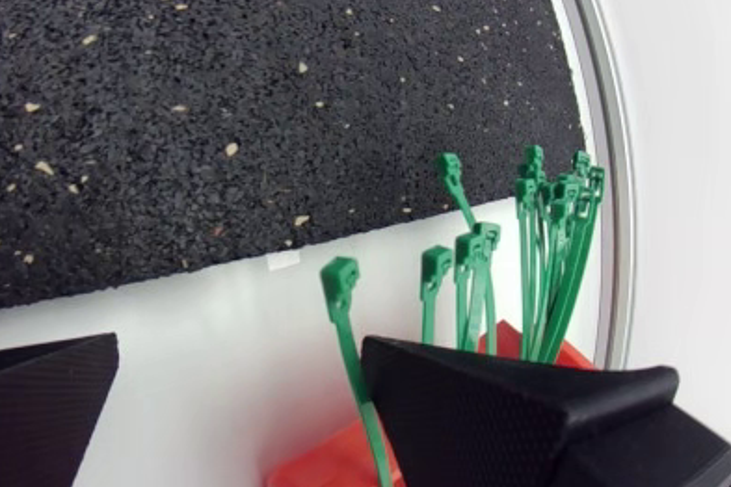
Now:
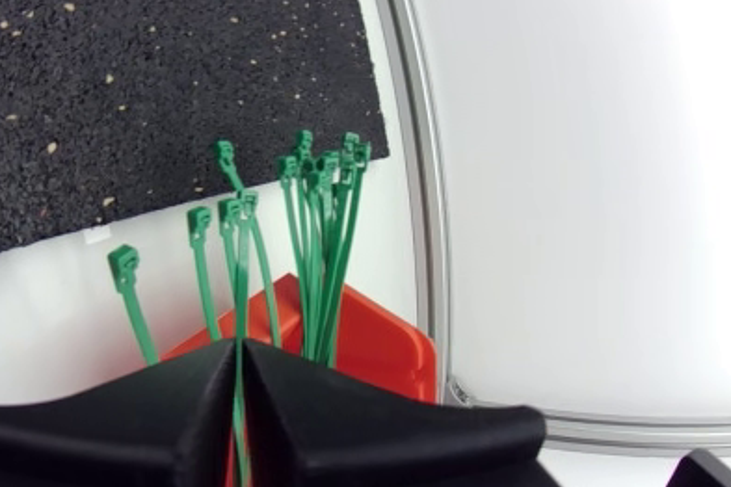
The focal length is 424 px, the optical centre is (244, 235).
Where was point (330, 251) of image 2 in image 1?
[554, 305]
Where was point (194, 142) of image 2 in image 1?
[403, 151]
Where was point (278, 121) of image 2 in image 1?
[488, 131]
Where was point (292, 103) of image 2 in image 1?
[502, 110]
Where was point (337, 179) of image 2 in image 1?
[572, 210]
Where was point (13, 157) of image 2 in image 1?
[181, 158]
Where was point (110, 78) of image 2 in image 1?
[304, 67]
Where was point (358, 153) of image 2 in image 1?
[594, 178]
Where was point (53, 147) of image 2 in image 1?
[233, 149]
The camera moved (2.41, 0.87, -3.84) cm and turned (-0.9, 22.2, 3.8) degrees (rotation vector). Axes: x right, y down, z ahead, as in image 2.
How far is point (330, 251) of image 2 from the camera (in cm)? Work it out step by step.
Match in image 1: (554, 305)
Lens distortion: too large to triangulate
Depth: about 21.2 cm
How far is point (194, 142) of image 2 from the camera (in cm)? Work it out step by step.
Match in image 1: (403, 151)
Lens distortion: too large to triangulate
Depth: about 23.1 cm
